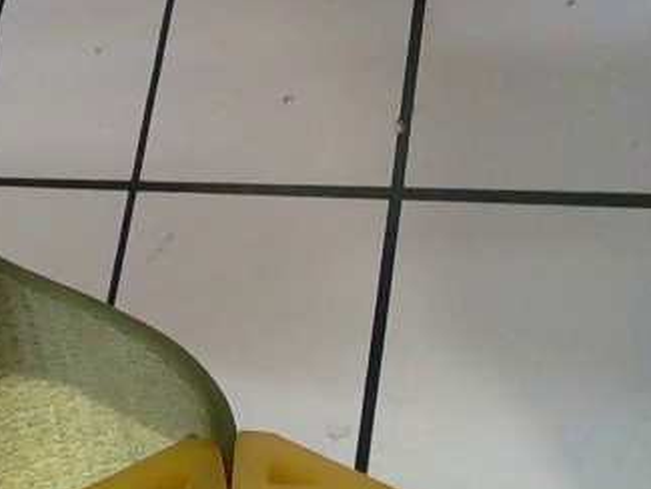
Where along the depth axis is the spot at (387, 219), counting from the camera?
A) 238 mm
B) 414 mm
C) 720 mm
A
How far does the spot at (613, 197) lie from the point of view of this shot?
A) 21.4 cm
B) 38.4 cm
A
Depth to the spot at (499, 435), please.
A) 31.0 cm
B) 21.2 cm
B
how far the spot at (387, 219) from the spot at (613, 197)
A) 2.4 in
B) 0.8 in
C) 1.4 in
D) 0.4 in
A
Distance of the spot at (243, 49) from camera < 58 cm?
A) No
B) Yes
B
